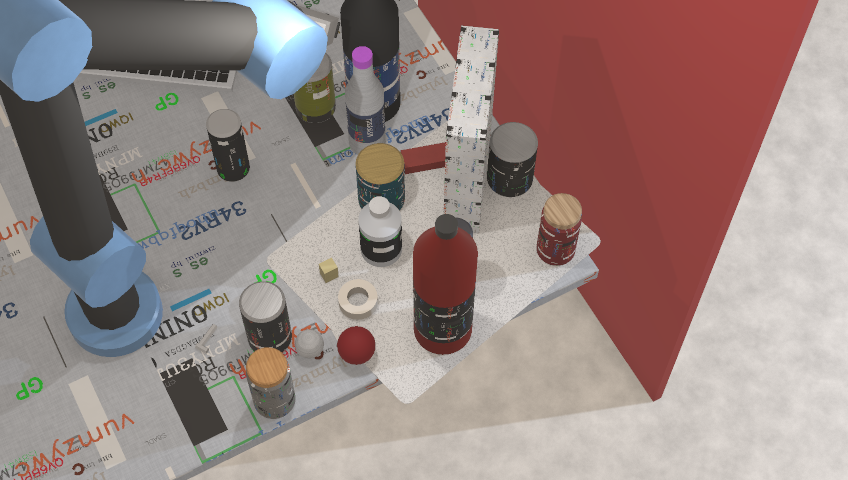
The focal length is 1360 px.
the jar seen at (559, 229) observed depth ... 2.0 metres
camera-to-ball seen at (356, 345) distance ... 2.0 metres
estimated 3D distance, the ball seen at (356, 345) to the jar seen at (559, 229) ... 0.3 metres
